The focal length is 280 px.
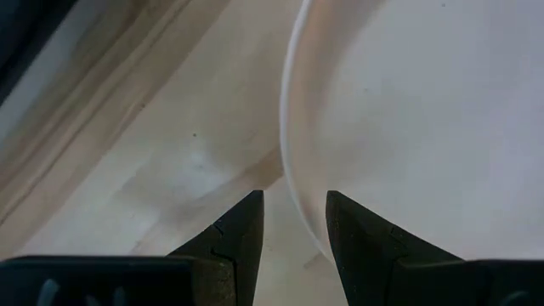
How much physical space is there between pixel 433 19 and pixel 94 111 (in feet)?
0.420

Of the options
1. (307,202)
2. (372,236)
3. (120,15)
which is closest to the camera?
(372,236)

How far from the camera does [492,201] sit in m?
0.126

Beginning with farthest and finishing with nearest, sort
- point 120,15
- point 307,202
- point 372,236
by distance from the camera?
point 307,202 → point 120,15 → point 372,236

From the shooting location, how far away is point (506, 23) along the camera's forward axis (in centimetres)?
9.8

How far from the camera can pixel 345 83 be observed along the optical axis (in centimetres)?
10.2

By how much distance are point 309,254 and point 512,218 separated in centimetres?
9.8

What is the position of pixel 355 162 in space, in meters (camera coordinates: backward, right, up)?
(-0.115, 0.034, -0.003)

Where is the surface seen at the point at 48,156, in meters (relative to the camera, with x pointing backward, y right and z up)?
(-0.109, -0.090, -0.001)

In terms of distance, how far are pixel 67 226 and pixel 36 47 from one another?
75 millimetres

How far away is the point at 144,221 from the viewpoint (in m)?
0.122

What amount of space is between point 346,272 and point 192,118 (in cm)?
7.7

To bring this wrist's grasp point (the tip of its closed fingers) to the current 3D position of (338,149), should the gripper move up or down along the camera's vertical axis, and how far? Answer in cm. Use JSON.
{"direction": "up", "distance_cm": 2.2}

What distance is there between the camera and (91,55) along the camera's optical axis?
95mm

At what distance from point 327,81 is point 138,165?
0.269 feet

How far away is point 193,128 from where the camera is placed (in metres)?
0.107

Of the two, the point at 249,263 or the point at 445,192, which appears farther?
the point at 445,192

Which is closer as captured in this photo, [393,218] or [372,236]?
[372,236]

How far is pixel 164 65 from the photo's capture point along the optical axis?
98 millimetres

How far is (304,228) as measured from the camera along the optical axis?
0.128 meters

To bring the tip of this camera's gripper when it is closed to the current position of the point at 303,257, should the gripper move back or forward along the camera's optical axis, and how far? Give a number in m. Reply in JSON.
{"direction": "forward", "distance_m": 0.025}

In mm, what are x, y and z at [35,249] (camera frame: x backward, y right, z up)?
(-125, -110, -43)

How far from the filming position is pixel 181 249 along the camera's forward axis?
0.063 m

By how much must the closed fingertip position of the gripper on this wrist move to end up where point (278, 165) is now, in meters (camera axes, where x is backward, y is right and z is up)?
(-0.005, -0.008, 0.015)

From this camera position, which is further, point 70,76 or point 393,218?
point 393,218

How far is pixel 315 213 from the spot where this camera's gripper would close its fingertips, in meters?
0.015

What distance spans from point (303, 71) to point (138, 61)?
0.059m
